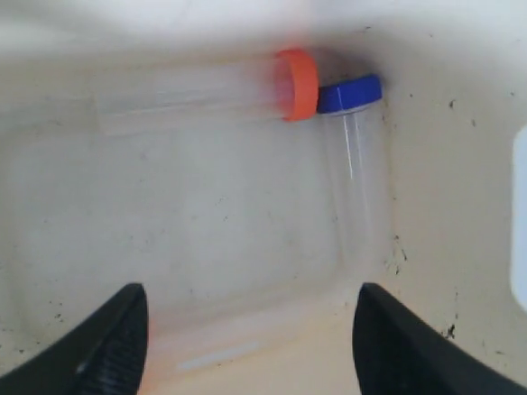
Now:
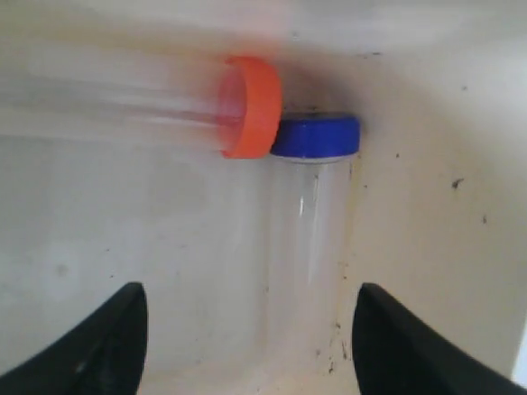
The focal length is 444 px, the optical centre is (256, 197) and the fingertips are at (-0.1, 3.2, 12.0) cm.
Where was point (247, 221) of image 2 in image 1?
[311, 166]
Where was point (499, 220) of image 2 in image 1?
[483, 121]
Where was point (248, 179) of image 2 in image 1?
[307, 134]
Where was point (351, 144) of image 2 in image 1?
[375, 94]
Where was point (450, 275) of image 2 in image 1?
[464, 172]
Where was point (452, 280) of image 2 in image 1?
[465, 175]
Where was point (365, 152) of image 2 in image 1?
[390, 99]
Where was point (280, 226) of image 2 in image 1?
[335, 166]
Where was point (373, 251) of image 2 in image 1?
[409, 172]
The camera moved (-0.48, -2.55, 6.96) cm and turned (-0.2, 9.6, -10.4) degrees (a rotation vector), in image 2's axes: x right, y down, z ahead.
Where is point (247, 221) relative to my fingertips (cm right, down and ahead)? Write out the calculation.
Same point in image 1: (311, 166)
Lens distortion: small
With the camera's turn undone = (311, 166) rotated by (0.2, -9.6, 10.4) degrees = (242, 168)
Disparity in y = 168 - 221 = -53 px
Pixels from centre = 168 - 197 = -29 px
Depth = (focal length * move down - pixels from centre * move ahead) / disparity = (444 * (-2.55) - (-29) * 6.96) / (-53) = (-1132.2 - (-201.84)) / (-53) = -930.36 / (-53) = 17.6 cm
Right of the camera = (x - centre x) * depth / focal length = (247 - 256) * 17.6 / 444 = -0.4 cm
Down from the camera = (y - centre y) * depth / focal length = (221 - 197) * 17.6 / 444 = 1.0 cm
Offset = (right, down, depth) - fingertips = (-0.4, 1.0, 17.6) - (-0.1, 3.2, 12.0) = (-0.3, -2.2, 5.6) cm
Between the fingers? no
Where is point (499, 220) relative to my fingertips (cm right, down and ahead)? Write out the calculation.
Same point in image 1: (483, 121)
Lens distortion: small
With the camera's turn undone = (483, 121) rotated by (0.2, -9.6, 10.4) degrees = (405, 158)
Disparity in x = 405 - 499 = -94 px
Pixels from centre = 405 - 256 = 149 px
Depth = (focal length * move right - pixels from centre * move ahead) / disparity = (444 * (-0.48) - 149 * 6.96) / (-94) = (-213.12 - 1037.04) / (-94) = -1250.16 / (-94) = 13.3 cm
Right of the camera = (x - centre x) * depth / focal length = (499 - 256) * 13.3 / 444 = 7.3 cm
Down from the camera = (y - centre y) * depth / focal length = (220 - 197) * 13.3 / 444 = 0.7 cm
Offset = (right, down, depth) - fingertips = (7.3, 0.7, 13.3) - (-0.1, 3.2, 12.0) = (7.4, -2.5, 1.3) cm
Between the fingers? no
